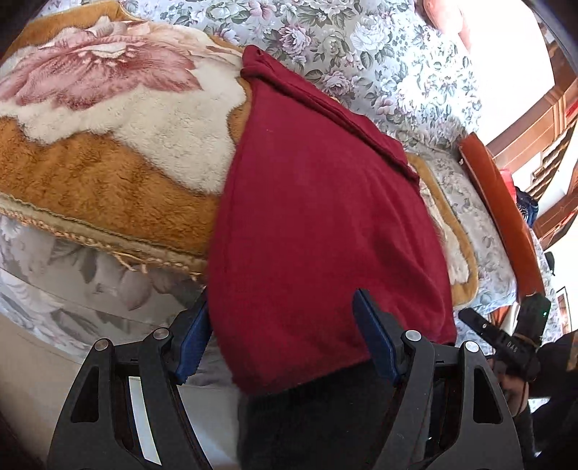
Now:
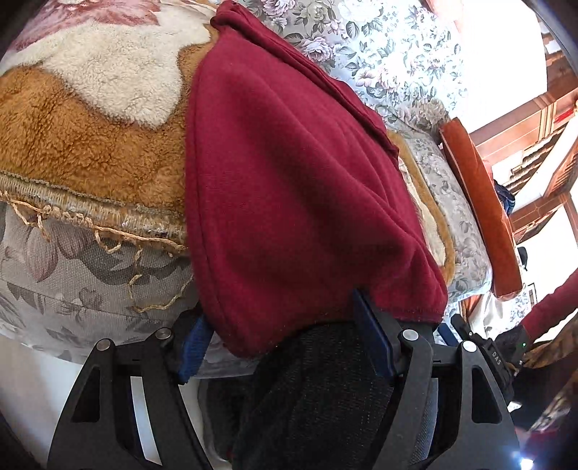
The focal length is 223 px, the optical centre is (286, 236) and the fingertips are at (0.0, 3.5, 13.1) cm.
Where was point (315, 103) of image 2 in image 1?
[340, 152]
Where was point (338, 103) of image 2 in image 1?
[361, 141]
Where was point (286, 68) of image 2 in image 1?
[312, 115]
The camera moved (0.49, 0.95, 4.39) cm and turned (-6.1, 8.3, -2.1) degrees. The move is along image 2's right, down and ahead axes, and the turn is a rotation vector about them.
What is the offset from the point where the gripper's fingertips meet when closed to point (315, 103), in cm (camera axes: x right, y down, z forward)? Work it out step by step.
In image 1: (340, 152)
Lens distortion: too large to triangulate
Depth by eye ~ 18.5 cm
Right of the camera ~ 2.8 cm
Down from the camera ~ -12.7 cm
From the fingertips = (right, down, depth) - fingertips = (2.8, -12.7, 18.5) - (0.0, 3.5, 13.1) = (2.8, -16.2, 5.4) cm
Between the fingers? no
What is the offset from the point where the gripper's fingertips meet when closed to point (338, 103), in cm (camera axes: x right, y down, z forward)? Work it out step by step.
In image 1: (361, 141)
Lens distortion: too large to triangulate
Depth by eye ~ 26.5 cm
Right of the camera ~ 7.3 cm
Down from the camera ~ -18.6 cm
From the fingertips = (right, down, depth) - fingertips = (7.3, -18.6, 26.5) - (0.0, 3.5, 13.1) = (7.3, -22.1, 13.4) cm
Between the fingers? no
